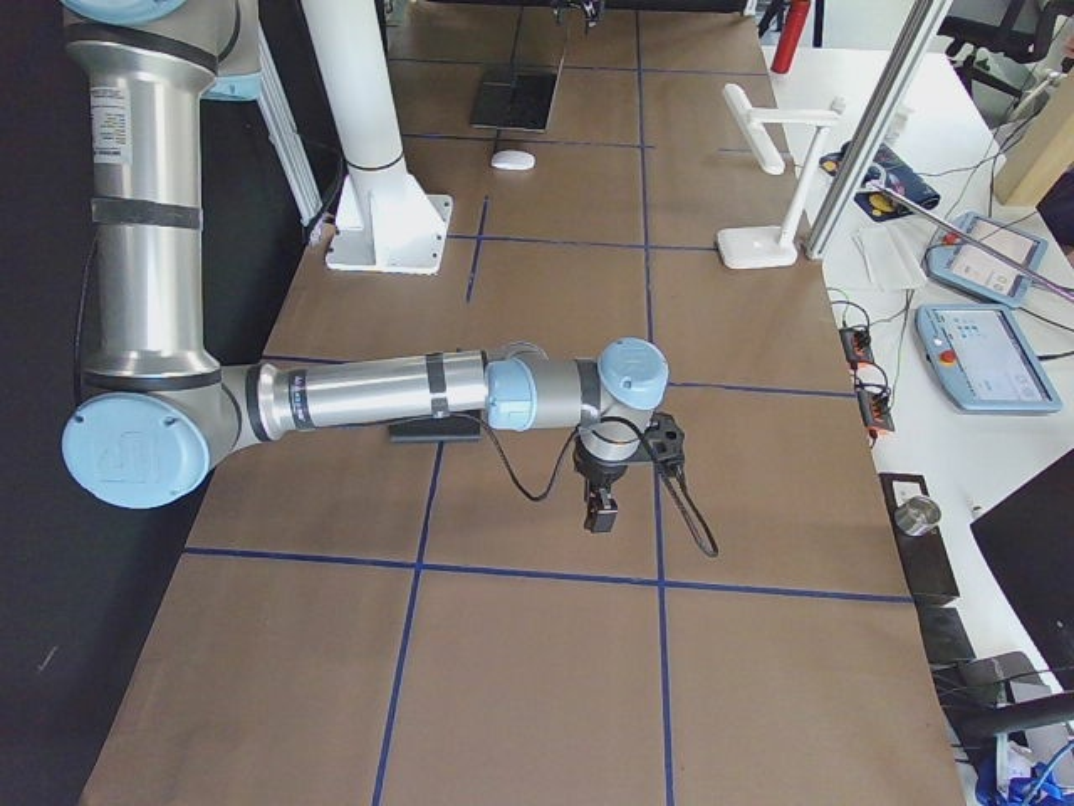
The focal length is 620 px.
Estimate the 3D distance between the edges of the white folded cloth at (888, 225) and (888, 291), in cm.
21.7
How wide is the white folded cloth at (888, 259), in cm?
16.1
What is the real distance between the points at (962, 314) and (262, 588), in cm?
159.0
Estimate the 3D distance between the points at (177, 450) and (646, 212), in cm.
124.9
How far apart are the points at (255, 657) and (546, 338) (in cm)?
77.4
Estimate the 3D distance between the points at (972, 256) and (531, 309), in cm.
112.3
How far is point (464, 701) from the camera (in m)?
0.910
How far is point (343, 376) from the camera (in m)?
0.745
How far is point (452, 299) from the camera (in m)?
1.367
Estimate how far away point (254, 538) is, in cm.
105.3
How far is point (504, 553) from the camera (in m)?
1.032
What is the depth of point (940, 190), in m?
1.725
